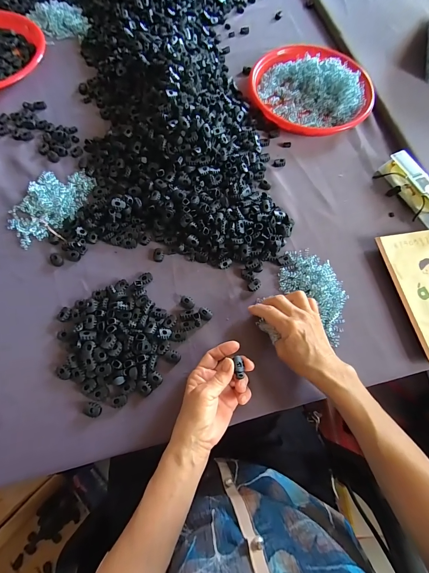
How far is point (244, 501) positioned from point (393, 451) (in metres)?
0.18

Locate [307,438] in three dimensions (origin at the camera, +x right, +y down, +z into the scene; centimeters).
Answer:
(16.6, 27.1, 48.4)

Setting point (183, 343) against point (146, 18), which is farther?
point (146, 18)

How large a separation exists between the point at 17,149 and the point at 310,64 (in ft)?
2.07

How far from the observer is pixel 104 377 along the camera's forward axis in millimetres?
374

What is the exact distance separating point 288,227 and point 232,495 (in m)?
0.39

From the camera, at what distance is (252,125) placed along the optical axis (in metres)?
0.55

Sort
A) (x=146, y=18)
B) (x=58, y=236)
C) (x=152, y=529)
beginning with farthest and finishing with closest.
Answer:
(x=146, y=18), (x=58, y=236), (x=152, y=529)

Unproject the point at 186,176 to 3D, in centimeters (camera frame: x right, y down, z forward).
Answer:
(-4.8, -18.7, 46.1)

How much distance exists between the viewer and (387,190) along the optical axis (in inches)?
20.26

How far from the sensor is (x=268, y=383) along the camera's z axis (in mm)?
393

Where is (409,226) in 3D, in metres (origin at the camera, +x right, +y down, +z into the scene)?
(0.351, -0.107, 0.487)

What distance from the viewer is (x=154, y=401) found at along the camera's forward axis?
0.38 m

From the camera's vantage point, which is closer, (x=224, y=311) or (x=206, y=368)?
(x=206, y=368)

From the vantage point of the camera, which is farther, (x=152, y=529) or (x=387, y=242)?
(x=387, y=242)

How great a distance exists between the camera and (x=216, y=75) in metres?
0.56

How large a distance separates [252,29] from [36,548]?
149.2cm

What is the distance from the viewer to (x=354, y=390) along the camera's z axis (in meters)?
0.32

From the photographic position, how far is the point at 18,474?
1.144ft

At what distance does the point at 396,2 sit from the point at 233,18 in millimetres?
425

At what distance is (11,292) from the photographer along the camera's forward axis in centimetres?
42.2

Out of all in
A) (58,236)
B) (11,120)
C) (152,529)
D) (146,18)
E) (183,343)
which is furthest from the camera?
(146,18)

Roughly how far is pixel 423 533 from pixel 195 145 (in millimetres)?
583
